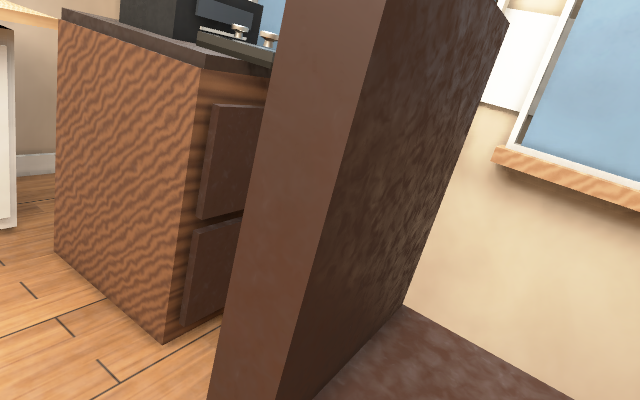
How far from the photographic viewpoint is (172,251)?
1269 millimetres

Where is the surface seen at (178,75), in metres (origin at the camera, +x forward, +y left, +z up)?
(1.121, 0.399, 0.351)

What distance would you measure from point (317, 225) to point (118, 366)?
3.741 feet

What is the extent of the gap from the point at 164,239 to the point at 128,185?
236 millimetres

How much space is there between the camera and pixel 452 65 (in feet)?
2.049

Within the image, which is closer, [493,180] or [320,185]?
[320,185]

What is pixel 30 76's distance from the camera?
2.157 metres

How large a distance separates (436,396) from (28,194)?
226.2 cm

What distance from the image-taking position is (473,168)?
4.791ft

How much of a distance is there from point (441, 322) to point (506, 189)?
0.603 metres

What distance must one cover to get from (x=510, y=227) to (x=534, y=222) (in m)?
0.079

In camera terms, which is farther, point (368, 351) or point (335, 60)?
point (368, 351)

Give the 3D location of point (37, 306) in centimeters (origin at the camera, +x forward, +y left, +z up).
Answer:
(141.4, 100.6, -37.9)

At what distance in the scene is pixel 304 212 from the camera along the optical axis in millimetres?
475

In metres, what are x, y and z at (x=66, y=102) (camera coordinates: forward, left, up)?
(1.467, 0.936, 0.360)

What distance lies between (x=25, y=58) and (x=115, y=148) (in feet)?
4.233

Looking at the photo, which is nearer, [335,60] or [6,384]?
[335,60]

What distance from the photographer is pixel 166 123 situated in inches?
46.55

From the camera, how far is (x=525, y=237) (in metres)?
1.404

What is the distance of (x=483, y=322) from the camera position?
153.3cm

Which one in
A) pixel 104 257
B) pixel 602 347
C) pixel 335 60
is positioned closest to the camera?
pixel 335 60

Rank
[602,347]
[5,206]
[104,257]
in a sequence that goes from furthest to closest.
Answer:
[5,206], [104,257], [602,347]

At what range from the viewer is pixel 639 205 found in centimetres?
111.4
